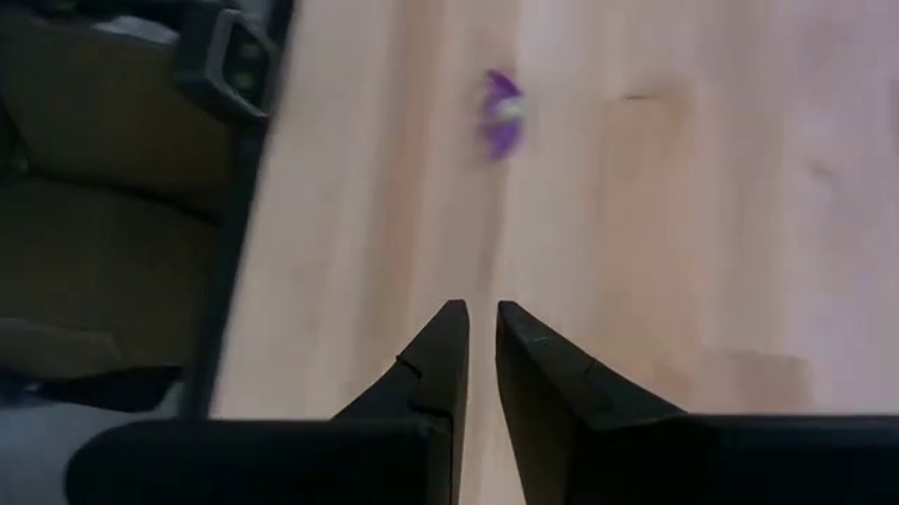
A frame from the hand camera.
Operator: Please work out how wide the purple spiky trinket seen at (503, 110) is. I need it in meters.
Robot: 0.020 m
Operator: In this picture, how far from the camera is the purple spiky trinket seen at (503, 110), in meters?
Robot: 0.242 m
